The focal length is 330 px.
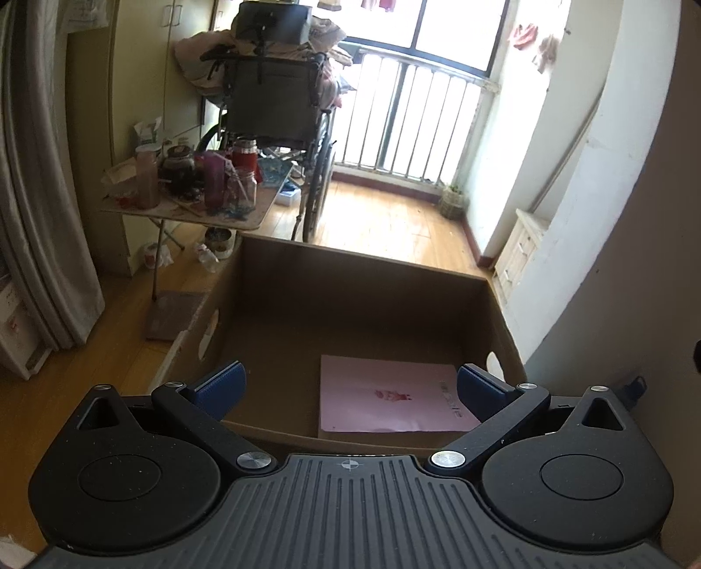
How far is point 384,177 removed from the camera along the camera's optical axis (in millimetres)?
2530

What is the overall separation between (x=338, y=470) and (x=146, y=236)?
1.396 metres

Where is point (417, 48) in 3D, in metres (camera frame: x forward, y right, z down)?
(1.818, 0.493, -1.723)

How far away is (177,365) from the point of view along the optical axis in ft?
0.785

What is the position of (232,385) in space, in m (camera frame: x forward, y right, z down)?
(0.122, -0.047, 0.038)

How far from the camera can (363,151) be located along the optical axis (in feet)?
8.056

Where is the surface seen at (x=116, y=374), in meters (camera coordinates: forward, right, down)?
(0.801, -0.717, 0.260)

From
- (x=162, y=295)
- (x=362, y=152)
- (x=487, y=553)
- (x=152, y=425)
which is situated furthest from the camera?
(x=362, y=152)

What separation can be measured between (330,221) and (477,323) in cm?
169.3

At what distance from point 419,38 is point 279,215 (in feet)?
5.333

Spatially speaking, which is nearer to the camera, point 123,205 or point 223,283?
point 223,283

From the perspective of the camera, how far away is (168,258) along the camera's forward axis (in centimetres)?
121.1

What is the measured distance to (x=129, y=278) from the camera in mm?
1111

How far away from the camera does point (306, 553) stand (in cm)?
3.7

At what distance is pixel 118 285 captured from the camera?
1069 mm

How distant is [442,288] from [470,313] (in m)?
0.065

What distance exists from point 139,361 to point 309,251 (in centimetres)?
80.8

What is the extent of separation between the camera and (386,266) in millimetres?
408

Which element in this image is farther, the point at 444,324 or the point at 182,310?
the point at 182,310

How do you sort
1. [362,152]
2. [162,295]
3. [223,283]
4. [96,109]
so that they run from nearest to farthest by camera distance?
[223,283], [96,109], [162,295], [362,152]

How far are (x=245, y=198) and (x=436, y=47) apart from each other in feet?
6.527

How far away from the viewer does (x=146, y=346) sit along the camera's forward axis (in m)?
0.905
